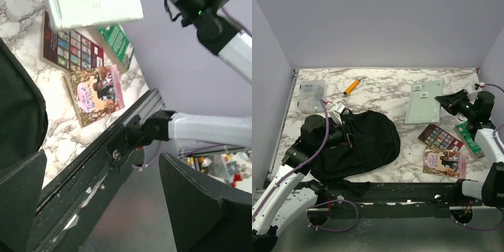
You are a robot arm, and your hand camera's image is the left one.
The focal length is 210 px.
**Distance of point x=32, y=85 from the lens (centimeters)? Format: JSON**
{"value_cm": 29.6}

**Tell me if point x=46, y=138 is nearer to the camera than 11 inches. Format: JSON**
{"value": false}

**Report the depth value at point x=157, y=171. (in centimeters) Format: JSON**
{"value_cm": 73.6}

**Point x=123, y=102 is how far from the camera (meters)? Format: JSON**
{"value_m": 0.647}

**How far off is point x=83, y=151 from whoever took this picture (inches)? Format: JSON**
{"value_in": 19.1}

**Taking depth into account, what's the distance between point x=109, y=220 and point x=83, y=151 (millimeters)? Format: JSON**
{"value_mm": 182}

